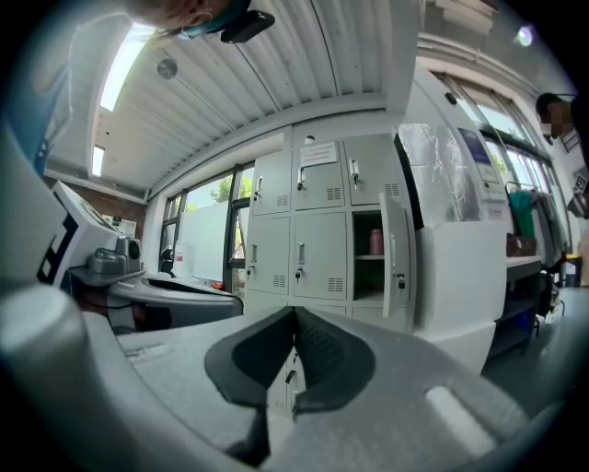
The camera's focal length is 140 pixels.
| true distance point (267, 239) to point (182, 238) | 2873 mm |
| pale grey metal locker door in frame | true |
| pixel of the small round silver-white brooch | not in frame |
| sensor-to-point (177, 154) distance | 2004 mm |
